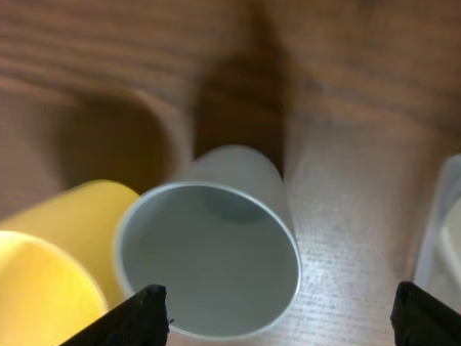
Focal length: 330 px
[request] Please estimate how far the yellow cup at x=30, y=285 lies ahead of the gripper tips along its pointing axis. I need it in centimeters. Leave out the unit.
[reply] 6.7
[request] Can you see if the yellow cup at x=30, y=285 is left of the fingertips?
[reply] yes
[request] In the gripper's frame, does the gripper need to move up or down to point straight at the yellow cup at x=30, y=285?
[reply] down
